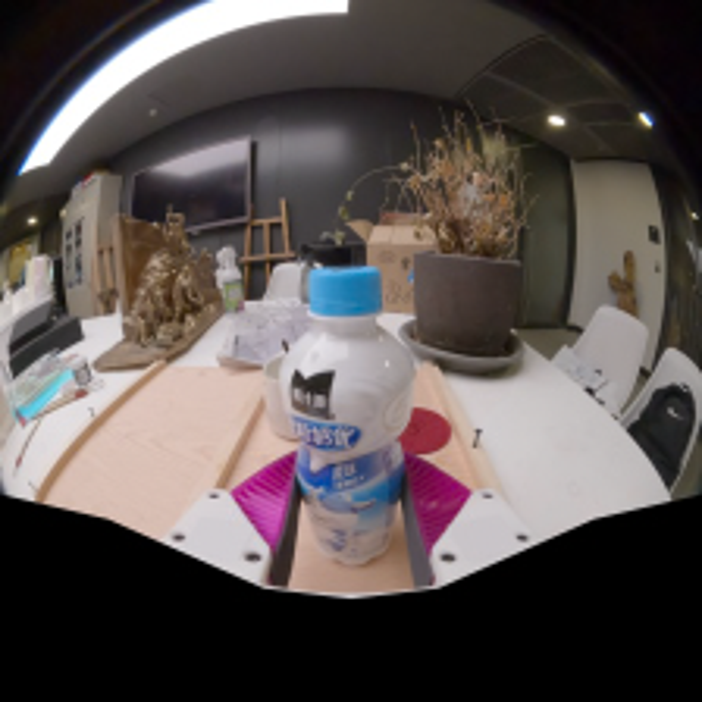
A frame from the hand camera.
**Question:** Estimate depth: the tabletop at column 142, row 440. Write numbers in words.
**Answer:** Two hundred seventy-four millimetres

